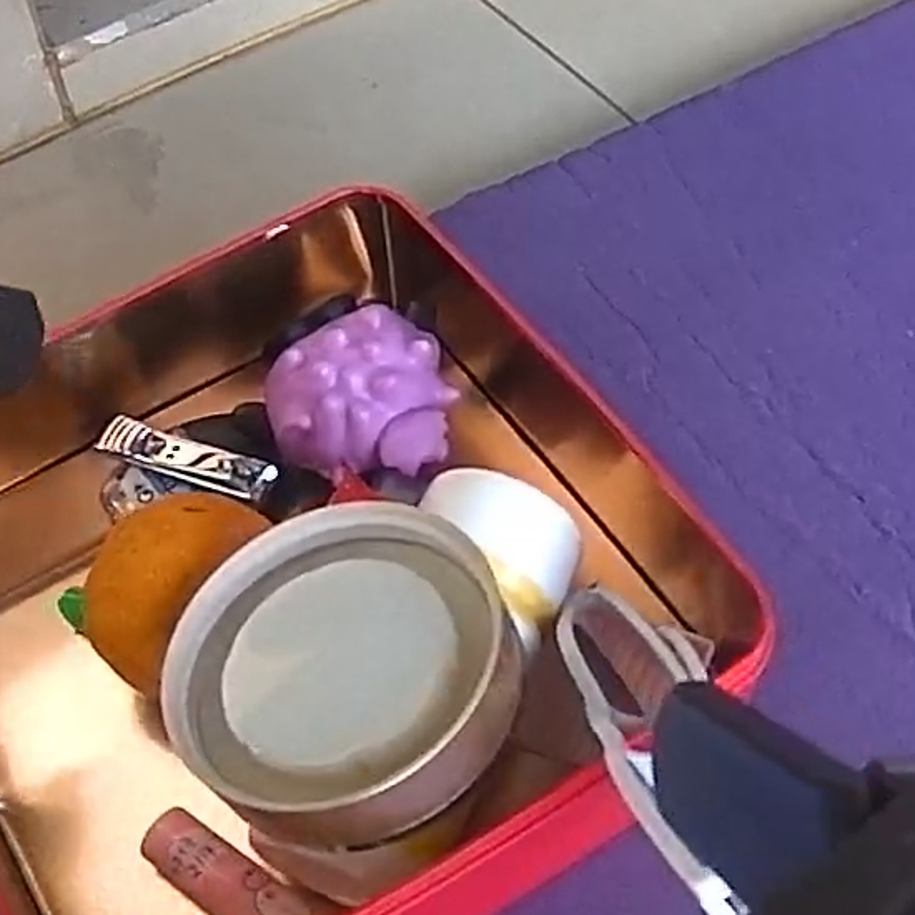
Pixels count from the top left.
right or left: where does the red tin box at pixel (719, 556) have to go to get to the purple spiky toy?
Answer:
left
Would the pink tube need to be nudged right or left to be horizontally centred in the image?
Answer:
right
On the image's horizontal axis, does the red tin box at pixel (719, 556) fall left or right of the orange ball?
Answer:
right
